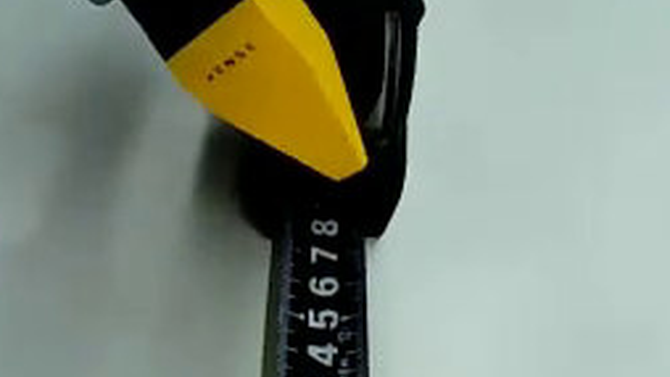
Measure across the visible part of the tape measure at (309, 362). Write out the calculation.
Actual size ≈ 2.3 cm
Endpoints: (270, 362), (367, 362)
Size in pixels = 367 − 270 = 97 px
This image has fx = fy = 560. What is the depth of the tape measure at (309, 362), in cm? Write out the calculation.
Depth = focal length × actual size ÷ size in pixels = 560 × 2.3 ÷ 97 = 13.3 cm
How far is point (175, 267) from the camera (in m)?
0.163
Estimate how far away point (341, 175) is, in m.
0.128
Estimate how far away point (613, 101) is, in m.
0.211
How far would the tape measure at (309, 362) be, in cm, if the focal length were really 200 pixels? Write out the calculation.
Depth = focal length × actual size ÷ size in pixels = 200 × 2.3 ÷ 97 = 4.7 cm
